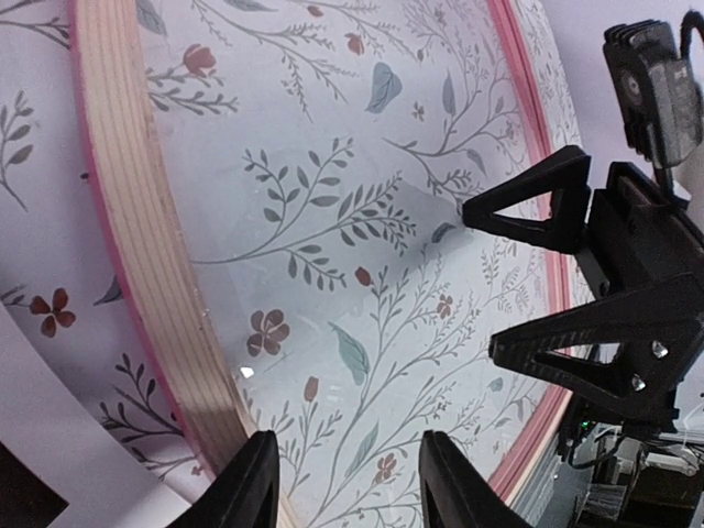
1. Need to know how much deeper the spot at [519, 119] is than the spot at [404, 67]. Measure in metres. Digits only.
0.107
2. depth of the spot at [263, 132]
Measure in metres. Digits only.
0.121
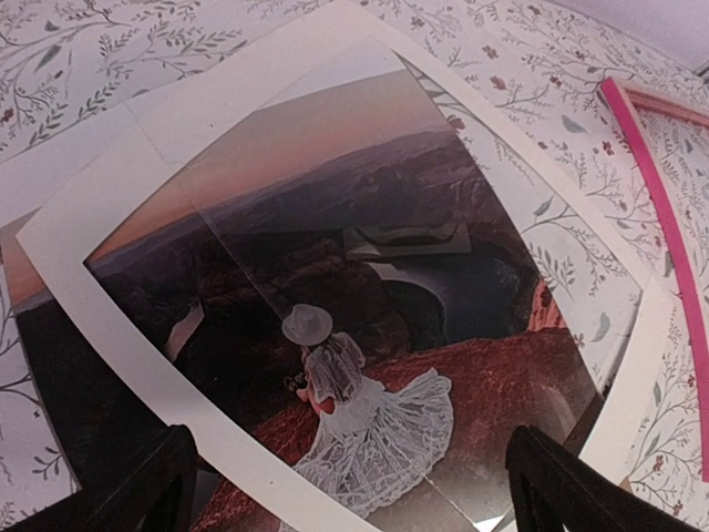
3. Need to know how much deeper the spot at [533, 126] is than the spot at [408, 177]. Measure in metres. Digits only.
0.044
4. depth of the spot at [193, 85]
Measure in metres. Digits only.
0.216
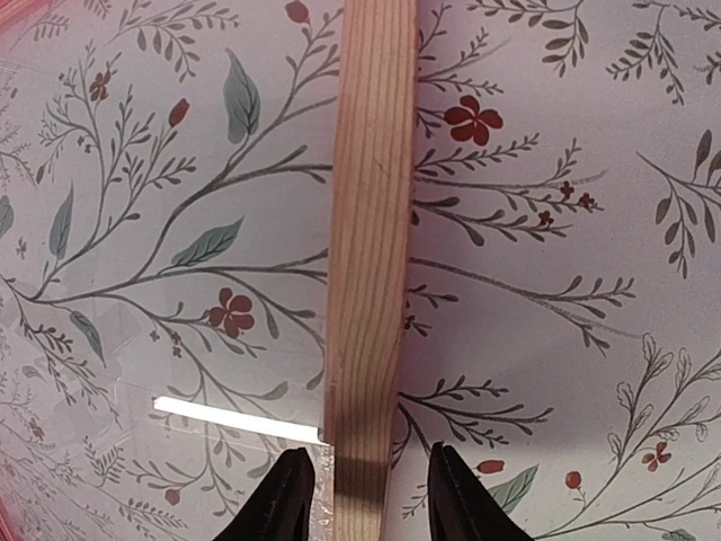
5. depth of the spot at [576, 256]
Measure in metres. Digits only.
0.095
